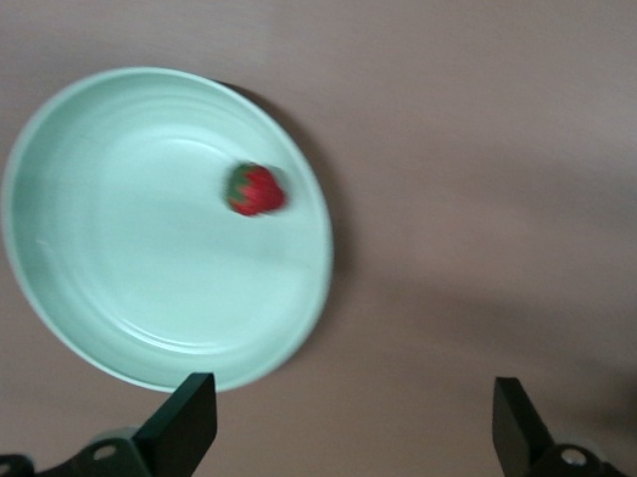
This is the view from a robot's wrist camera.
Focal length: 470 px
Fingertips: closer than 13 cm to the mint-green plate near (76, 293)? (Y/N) N
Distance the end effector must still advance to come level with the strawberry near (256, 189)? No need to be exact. Measured along the approach axis, the fingertips are short of the strawberry near (256, 189) by 10 cm.
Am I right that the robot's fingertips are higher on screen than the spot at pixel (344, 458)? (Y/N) Y.
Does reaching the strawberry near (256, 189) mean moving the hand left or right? Relative to the gripper, the strawberry near (256, 189) is on the left.
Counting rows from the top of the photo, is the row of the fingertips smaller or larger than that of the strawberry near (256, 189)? The row number is larger for the fingertips.
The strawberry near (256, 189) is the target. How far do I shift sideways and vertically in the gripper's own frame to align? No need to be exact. The in-plane displacement from the gripper axis to the strawberry near (256, 189) amounts to 6 cm left and 7 cm up.
